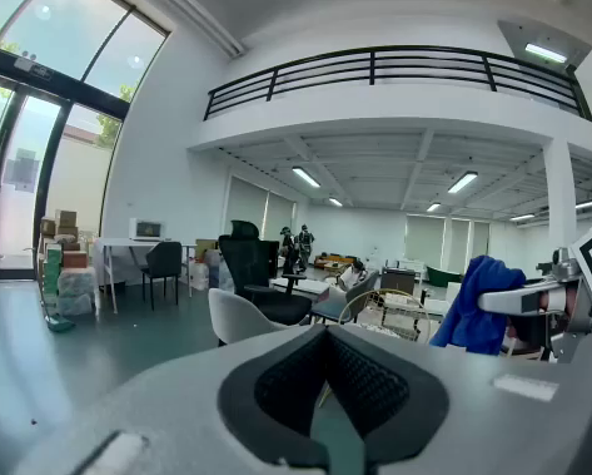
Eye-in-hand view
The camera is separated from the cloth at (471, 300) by 167 millimetres.
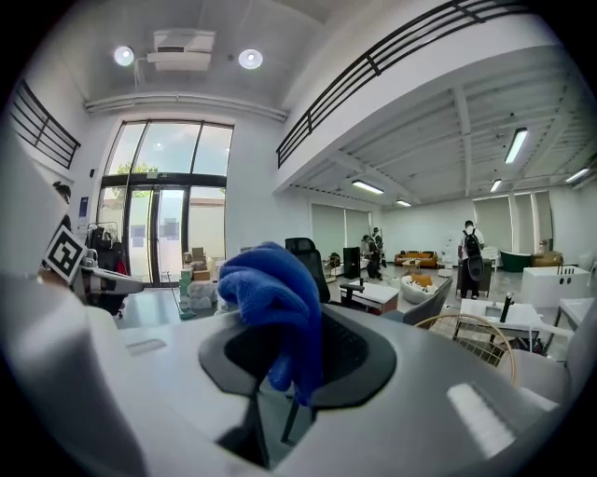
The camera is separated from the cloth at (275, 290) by 74 millimetres.
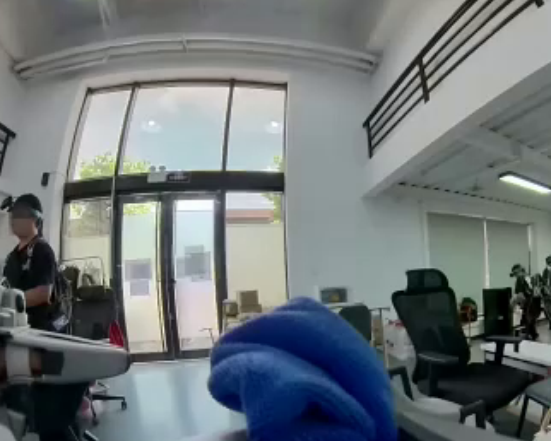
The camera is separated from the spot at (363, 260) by 3667 millimetres.
